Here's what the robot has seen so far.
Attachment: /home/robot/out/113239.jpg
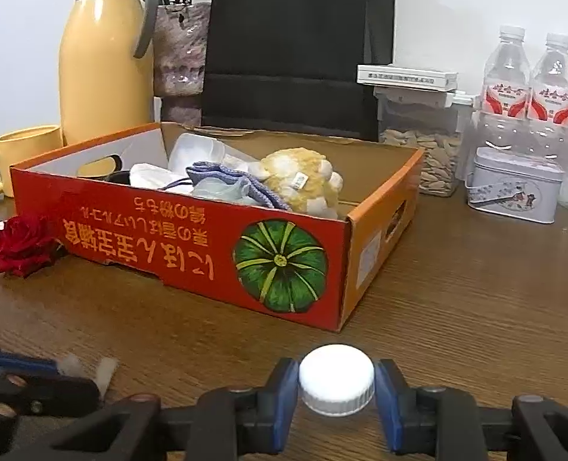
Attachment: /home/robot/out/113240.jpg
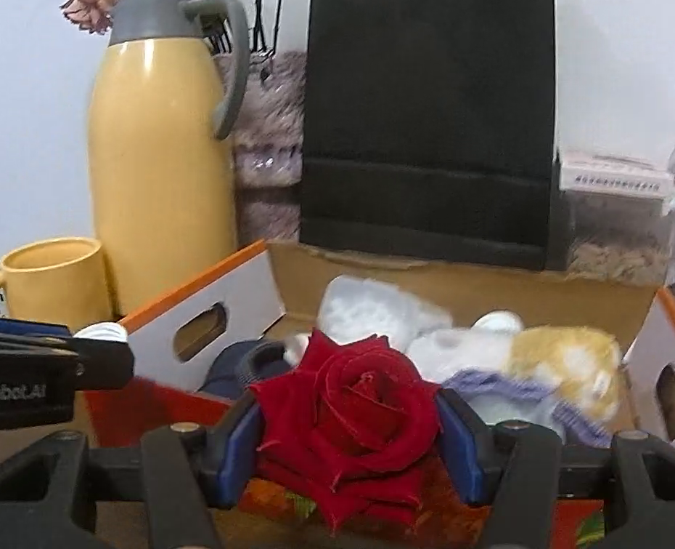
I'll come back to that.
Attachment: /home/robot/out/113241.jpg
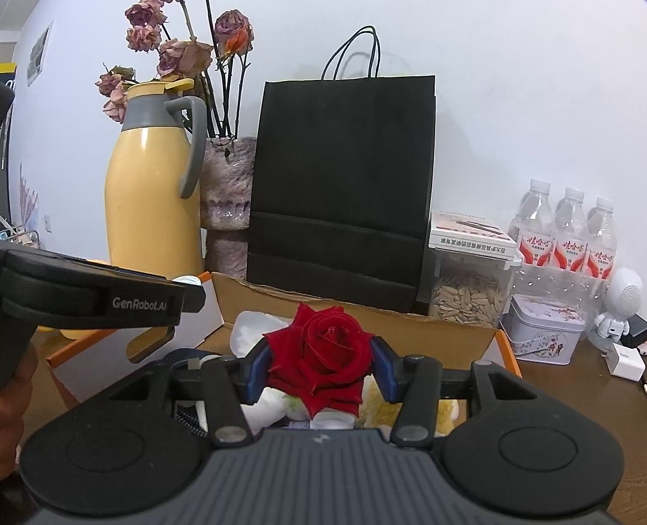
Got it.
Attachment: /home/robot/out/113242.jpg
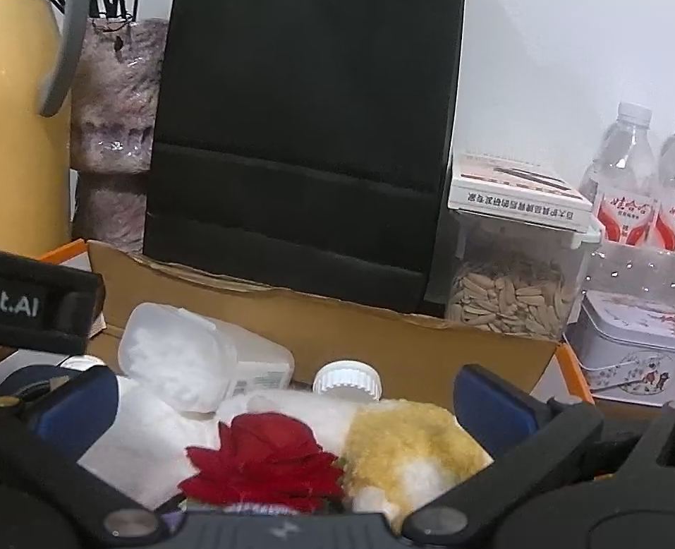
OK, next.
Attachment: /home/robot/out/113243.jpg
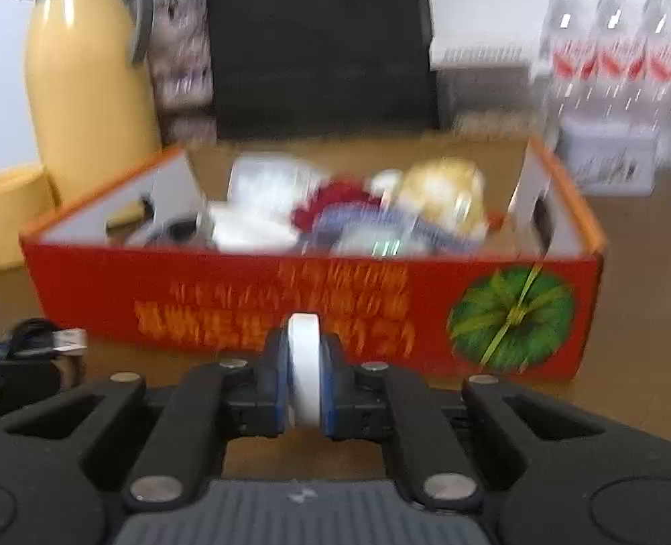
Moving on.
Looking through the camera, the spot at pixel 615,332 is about 255 mm away.
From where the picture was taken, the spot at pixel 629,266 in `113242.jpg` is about 419 mm away.
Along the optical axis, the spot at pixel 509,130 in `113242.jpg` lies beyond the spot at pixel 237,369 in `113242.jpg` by 206 mm.
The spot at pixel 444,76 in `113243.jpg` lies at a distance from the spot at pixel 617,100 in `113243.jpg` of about 215 mm.
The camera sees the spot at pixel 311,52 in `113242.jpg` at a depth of 382 mm.
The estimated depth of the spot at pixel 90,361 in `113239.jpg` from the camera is 225 mm.
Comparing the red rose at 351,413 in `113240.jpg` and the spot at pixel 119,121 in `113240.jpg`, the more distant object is the spot at pixel 119,121 in `113240.jpg`.
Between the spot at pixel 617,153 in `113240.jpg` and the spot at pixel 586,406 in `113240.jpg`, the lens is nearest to the spot at pixel 586,406 in `113240.jpg`.
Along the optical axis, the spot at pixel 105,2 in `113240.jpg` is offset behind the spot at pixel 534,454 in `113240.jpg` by 384 mm.
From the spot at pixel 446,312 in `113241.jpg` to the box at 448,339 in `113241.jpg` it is 97 mm.
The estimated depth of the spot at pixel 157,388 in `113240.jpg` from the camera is 239 mm.
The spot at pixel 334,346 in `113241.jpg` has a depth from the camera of 122 mm.
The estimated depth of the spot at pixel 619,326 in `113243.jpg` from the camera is 261 mm.
